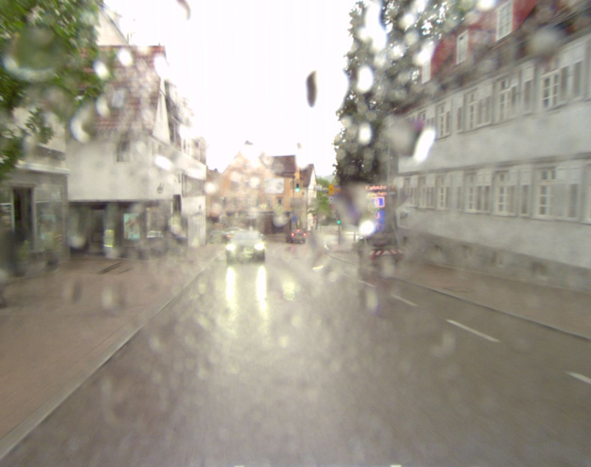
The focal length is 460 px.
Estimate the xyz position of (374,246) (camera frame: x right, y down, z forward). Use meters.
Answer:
(3.16, 0.54, 19.90)

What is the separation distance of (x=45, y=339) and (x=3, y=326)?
1.27 meters

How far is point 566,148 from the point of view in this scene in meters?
12.5

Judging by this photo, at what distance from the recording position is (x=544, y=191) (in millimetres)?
13784

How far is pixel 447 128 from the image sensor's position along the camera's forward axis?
19.2 m

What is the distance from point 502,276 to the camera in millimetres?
15419

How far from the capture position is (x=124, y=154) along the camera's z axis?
1991 centimetres

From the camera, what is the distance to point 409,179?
933 inches

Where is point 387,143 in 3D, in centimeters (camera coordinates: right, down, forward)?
(528, -534, 2850)

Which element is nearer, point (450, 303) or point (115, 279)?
point (450, 303)

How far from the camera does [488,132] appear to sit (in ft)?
53.0

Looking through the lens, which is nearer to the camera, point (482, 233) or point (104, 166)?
point (482, 233)

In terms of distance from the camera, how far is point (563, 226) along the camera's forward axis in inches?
502

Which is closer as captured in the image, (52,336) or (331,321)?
(52,336)

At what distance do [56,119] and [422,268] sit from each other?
48.8 ft

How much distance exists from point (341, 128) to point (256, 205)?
135 feet

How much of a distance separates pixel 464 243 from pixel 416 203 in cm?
480

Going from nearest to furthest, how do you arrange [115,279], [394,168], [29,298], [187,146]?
[29,298]
[115,279]
[394,168]
[187,146]

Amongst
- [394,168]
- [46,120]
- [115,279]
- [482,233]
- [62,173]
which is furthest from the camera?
[394,168]

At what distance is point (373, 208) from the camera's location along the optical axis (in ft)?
68.9

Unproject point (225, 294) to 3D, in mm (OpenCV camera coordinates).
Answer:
(-1871, 1567, 11789)

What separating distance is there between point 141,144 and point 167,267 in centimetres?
564

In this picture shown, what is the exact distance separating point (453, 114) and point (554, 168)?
20.2ft
